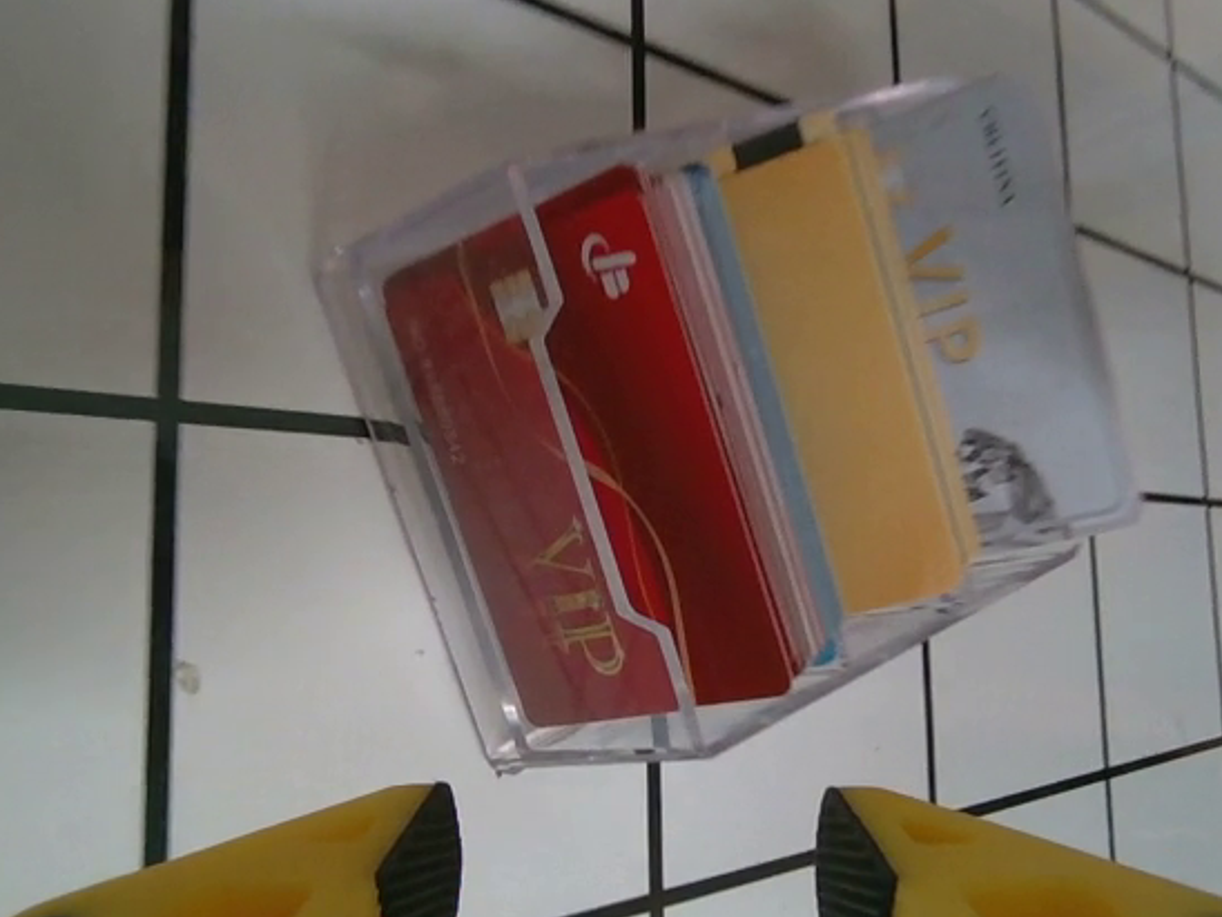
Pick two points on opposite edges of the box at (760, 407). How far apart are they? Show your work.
Actual size ≈ 13.9 cm
Opposite edges: (402, 527), (1087, 299)
Size in the image = sqrt((1087 - 402)^2 + (527 - 299)^2) = 722 px
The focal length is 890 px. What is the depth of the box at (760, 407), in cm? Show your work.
Depth = focal length * actual size / size in the image = 890 * 13.9 / 722 = 17.1 cm
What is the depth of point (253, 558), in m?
0.152
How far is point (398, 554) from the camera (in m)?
0.167
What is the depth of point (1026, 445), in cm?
17.5
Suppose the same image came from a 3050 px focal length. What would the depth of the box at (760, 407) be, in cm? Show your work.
Depth = focal length * actual size / size in the image = 3050 * 13.9 / 722 = 58.7 cm
